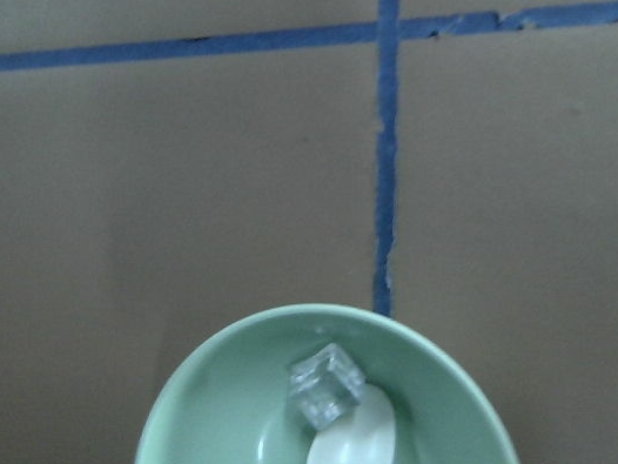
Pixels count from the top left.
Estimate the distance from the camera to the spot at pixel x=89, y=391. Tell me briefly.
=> 26.5 cm, roughly.
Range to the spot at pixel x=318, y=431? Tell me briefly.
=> Roughly 22.9 cm from the viewpoint.
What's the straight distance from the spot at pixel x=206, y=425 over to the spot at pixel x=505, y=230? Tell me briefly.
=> I'd say 14.7 cm.
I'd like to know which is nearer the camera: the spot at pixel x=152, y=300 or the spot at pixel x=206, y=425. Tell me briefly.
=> The spot at pixel x=206, y=425 is closer.
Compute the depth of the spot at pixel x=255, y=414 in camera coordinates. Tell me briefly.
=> 23.0 cm.
